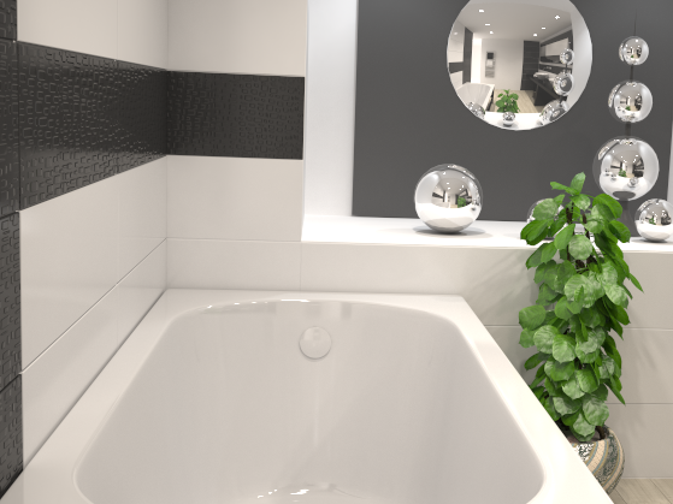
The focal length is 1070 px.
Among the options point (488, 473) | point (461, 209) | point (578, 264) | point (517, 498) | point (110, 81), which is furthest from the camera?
point (461, 209)

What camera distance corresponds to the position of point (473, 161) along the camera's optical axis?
447 centimetres

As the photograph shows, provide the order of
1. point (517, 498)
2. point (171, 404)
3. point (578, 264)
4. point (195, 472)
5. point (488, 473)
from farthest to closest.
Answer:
1. point (578, 264)
2. point (195, 472)
3. point (171, 404)
4. point (488, 473)
5. point (517, 498)

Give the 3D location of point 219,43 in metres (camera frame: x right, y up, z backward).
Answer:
(-0.38, 0.69, -3.59)

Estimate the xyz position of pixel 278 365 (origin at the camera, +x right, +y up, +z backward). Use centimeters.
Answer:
(-19, -37, -355)

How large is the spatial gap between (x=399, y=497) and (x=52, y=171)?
5.91 feet

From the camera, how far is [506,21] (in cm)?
435

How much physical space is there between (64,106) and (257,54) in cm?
150

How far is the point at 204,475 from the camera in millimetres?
3344

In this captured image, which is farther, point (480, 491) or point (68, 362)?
point (480, 491)

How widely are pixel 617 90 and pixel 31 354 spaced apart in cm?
281

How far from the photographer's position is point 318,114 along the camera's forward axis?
4.46 m

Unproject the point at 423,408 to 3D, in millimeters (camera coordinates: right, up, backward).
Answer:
(276, -497, -3376)

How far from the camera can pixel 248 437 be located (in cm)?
351

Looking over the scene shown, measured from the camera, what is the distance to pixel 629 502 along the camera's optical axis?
360cm

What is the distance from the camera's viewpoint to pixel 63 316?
7.21 ft

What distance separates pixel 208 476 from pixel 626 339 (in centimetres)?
153

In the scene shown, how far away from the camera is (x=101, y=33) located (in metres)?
2.51

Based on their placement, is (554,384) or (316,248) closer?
(554,384)

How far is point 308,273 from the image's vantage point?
12.1 feet

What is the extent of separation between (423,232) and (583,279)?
82 centimetres

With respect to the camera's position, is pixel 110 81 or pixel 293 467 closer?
pixel 110 81

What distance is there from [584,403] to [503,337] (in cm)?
46
